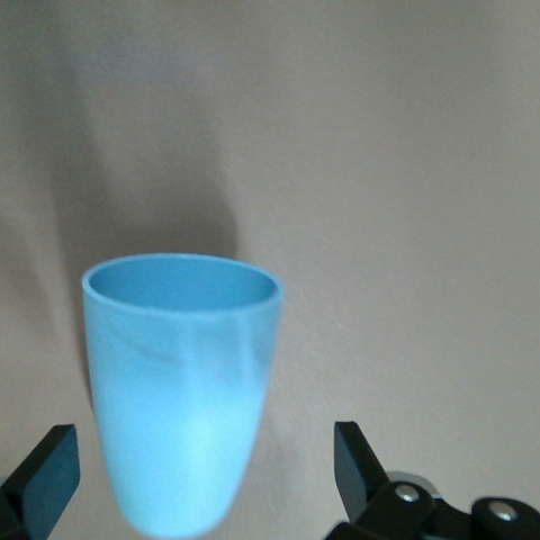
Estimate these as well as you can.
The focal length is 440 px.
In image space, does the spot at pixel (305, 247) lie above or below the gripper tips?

Above.

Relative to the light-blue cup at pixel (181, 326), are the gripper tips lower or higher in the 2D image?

Lower.

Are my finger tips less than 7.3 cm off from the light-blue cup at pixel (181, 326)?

Yes.

